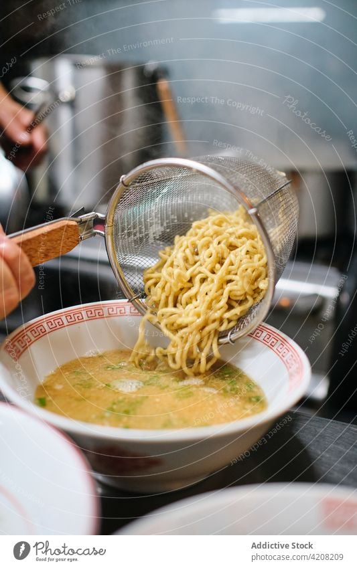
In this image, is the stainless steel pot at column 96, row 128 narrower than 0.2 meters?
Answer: Nope
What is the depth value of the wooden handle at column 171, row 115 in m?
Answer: 1.41 meters
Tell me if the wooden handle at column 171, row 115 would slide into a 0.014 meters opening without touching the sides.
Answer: Nope
